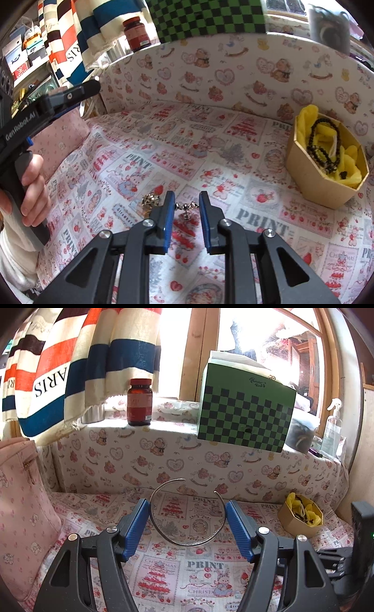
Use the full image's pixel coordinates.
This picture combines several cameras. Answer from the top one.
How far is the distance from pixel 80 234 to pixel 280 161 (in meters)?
0.269

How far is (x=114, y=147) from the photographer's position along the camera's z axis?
0.237 m

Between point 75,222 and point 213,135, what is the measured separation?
9.41 inches

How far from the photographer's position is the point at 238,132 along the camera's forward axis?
197 millimetres

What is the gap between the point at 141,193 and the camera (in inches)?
6.21

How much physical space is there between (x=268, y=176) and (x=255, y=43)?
0.177 metres

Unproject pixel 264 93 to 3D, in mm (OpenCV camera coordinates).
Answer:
(122, -94, 193)

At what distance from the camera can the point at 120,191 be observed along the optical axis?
0.162 meters

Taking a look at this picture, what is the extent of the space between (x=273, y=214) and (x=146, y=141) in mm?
201

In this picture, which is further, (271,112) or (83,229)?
(271,112)

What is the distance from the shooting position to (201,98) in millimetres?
274

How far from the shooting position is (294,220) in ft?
0.313

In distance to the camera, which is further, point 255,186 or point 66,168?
point 66,168

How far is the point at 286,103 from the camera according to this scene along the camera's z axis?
0.587ft

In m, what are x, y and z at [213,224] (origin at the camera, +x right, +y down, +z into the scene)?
(0.016, 0.042, 0.076)

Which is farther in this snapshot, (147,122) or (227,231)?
(147,122)

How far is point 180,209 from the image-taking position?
0.134 meters
